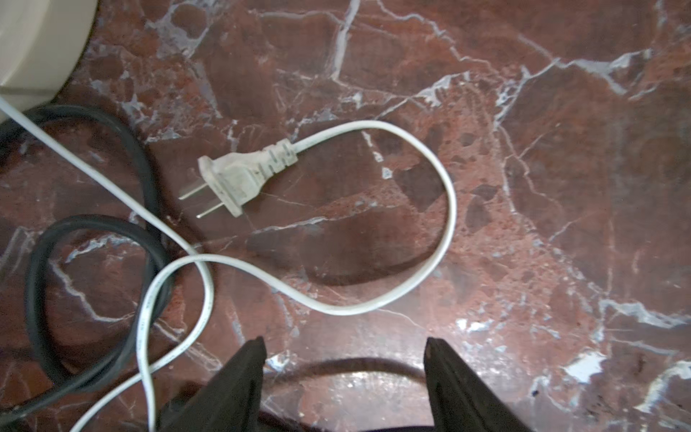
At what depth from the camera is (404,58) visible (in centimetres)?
12.8

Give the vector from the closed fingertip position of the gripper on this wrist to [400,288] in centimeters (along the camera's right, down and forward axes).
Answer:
(3.0, -1.4, 3.5)

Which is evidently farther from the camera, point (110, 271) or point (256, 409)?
point (110, 271)

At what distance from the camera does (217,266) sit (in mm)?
140

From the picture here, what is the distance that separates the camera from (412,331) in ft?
0.449

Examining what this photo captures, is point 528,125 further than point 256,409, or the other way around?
point 528,125

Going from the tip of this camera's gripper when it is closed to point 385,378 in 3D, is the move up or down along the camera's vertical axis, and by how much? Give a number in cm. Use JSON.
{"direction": "down", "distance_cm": 3.8}

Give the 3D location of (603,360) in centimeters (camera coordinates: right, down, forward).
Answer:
(14.3, 7.5, 13.3)

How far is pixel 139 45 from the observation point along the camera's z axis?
0.440ft

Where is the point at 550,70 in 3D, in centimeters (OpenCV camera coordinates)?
(10.6, -7.0, 12.5)

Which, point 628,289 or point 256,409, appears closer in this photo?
point 256,409

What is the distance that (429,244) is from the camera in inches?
5.26

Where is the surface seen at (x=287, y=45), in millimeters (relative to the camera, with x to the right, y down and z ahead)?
(-30, -85, 130)

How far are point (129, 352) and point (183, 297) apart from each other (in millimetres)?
36

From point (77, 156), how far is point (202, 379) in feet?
0.465

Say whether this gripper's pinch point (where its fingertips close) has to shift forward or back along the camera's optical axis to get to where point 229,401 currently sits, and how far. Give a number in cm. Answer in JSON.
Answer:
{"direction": "back", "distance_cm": 2.7}

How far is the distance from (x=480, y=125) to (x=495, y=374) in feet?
0.425

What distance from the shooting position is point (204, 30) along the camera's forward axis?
0.132 m

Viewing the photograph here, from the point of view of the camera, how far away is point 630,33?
12.2 centimetres

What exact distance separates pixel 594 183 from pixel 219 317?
218 millimetres

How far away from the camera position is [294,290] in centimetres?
13.3

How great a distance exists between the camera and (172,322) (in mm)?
144

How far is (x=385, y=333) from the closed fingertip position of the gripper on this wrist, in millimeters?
50

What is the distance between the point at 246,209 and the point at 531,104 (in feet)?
0.530

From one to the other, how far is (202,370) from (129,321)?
52 millimetres
